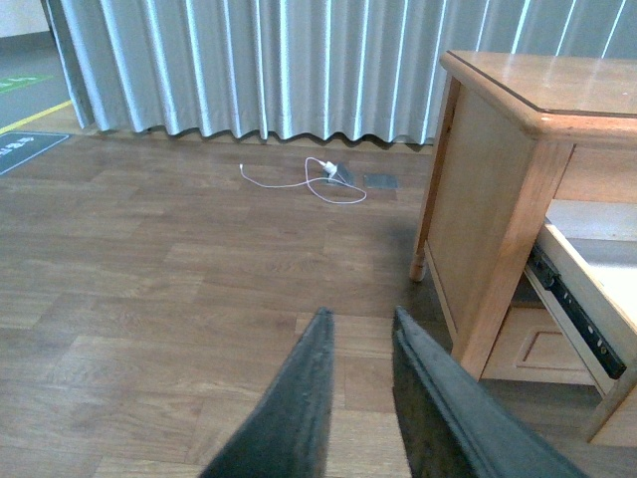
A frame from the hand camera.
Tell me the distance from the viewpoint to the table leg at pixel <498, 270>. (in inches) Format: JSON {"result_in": 19.0}
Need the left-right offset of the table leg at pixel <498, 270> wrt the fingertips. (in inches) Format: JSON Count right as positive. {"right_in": 8.2}
